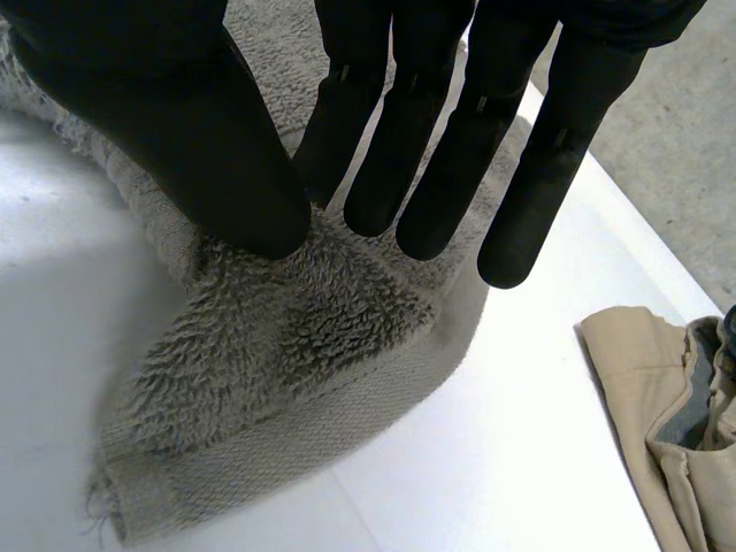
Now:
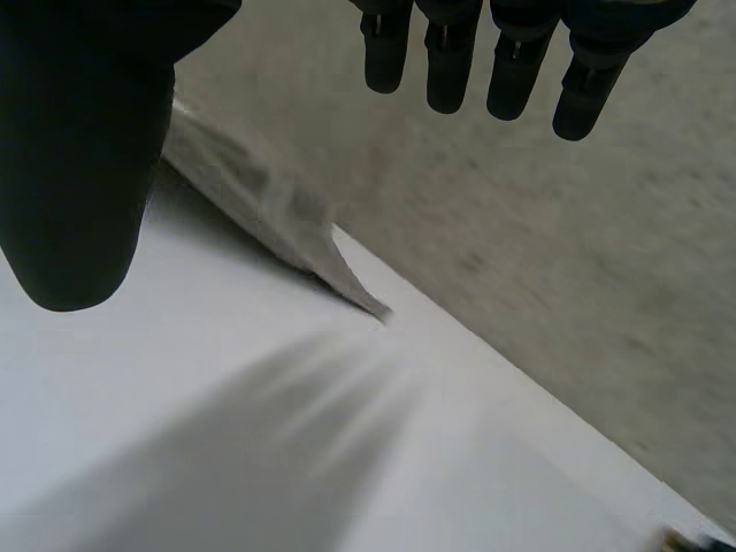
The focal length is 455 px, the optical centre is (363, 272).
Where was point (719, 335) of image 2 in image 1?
out of view
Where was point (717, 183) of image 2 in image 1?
out of view
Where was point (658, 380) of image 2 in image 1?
out of view
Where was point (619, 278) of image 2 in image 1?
out of view
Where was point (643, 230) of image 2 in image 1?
out of view
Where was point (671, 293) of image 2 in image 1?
out of view
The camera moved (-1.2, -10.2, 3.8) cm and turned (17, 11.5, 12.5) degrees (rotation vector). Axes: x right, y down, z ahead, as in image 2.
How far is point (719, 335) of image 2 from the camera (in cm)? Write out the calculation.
In image 1: out of view, so can't triangulate
Depth ≈ 47.7 cm
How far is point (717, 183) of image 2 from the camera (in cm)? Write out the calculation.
In image 1: out of view, so can't triangulate
Depth ≈ 46.1 cm
